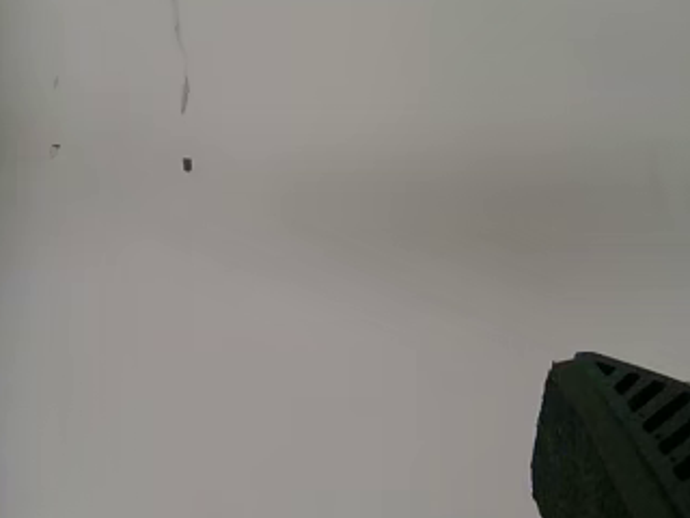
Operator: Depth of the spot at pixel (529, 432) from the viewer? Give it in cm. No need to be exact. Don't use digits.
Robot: Thirty-seven centimetres.
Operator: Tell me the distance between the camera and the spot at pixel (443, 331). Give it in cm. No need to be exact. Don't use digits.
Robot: Thirty-seven centimetres.
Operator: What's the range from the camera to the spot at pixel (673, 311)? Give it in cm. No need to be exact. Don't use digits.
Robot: Forty centimetres.
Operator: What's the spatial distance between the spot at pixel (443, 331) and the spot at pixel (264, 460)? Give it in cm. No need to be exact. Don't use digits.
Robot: Ten centimetres.
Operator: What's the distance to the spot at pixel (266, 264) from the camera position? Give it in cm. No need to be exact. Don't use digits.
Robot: Thirty-seven centimetres.
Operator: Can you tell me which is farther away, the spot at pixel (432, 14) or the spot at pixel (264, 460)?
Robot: The spot at pixel (432, 14).
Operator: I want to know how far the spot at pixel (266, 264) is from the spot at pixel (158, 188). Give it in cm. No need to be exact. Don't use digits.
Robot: Six centimetres.
